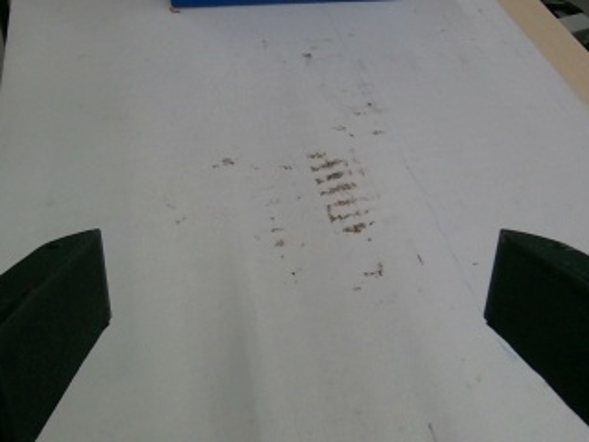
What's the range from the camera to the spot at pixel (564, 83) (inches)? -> Close to 15.8 in.
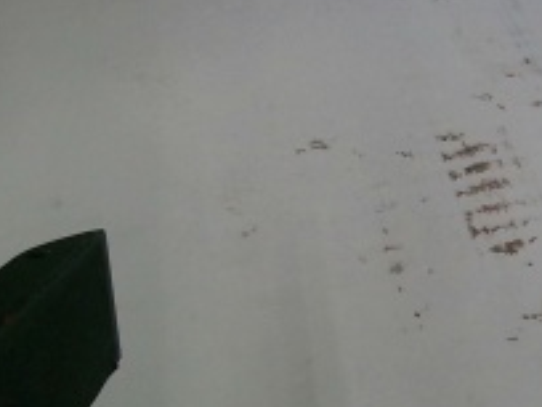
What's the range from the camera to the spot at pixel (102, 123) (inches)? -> Close to 11.5 in.
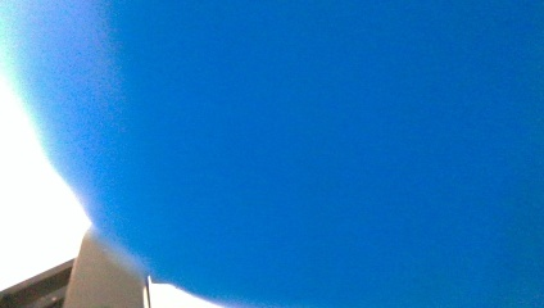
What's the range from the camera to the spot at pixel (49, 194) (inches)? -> Close to 7.7 in.
